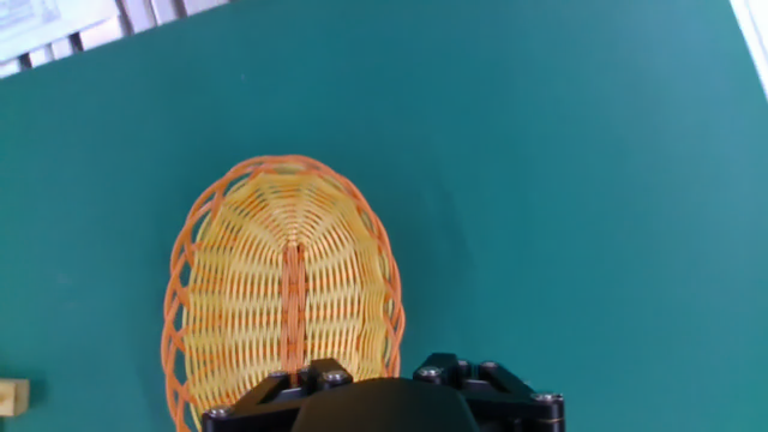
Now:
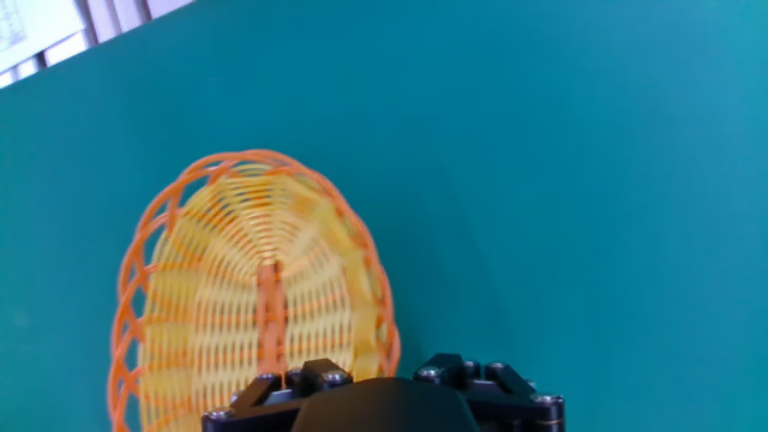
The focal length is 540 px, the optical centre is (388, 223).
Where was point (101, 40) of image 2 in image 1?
[135, 29]
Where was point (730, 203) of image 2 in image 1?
[659, 218]
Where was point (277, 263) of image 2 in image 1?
[300, 244]
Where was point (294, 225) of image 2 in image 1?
[316, 213]
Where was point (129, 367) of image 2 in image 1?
[176, 328]
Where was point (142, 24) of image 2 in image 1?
[175, 19]
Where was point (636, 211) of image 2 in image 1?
[589, 220]
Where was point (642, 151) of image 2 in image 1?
[598, 172]
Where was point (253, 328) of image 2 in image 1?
[278, 296]
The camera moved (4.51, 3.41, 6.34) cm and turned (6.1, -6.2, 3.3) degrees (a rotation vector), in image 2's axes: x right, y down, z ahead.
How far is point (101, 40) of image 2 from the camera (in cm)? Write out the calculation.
In image 1: (135, 29)
Lens distortion: small
With the camera's turn undone = (135, 29) rotated by (-6.1, 6.2, -3.3) degrees = (201, 111)
Disparity in x = 201 - 101 = 100 px
Pixels from centre = 201 - 388 = -187 px
Depth = (focal length * move right - pixels from centre * move ahead) / disparity = (540 * 4.51 - (-187) * 6.34) / 100 = (2435.4 - (-1185.58)) / 100 = 3620.98 / 100 = 36.2 cm
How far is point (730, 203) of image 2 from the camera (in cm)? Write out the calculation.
In image 1: (659, 218)
Lens distortion: small
With the camera's turn undone = (659, 218) rotated by (-6.1, 6.2, -3.3) degrees = (739, 259)
Disparity in y = 259 - 203 = 56 px
Pixels from centre = 259 - 223 = 36 px
Depth = (focal length * move down - pixels from centre * move ahead) / disparity = (540 * 3.41 - 36 * 6.34) / 56 = (1841.4 - 228.24) / 56 = 1613.16 / 56 = 28.8 cm
